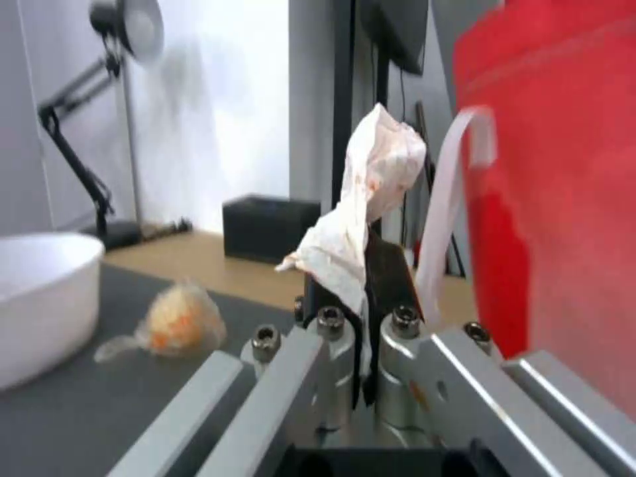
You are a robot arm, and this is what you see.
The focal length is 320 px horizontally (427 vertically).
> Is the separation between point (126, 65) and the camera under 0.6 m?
No
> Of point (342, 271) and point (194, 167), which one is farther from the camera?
Point (194, 167)
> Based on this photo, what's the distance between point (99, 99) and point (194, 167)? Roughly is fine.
Approx. 0.35 m
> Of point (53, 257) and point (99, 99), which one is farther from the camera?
Point (99, 99)
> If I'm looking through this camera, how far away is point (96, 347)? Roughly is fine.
Approx. 0.44 m
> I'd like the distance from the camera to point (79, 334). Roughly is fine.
Approx. 0.43 m
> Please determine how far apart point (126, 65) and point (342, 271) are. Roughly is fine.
Approx. 1.10 m
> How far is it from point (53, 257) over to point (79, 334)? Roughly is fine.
Approx. 0.14 m
